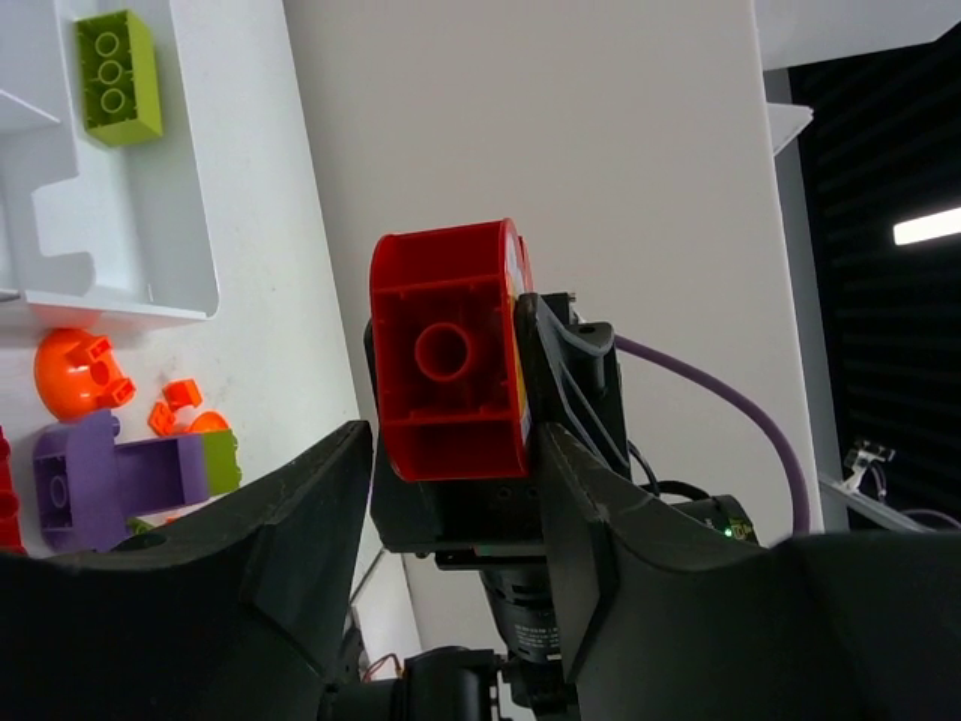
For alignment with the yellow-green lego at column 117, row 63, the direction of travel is left.
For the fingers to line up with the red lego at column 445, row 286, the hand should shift 0.1 inches to the left.
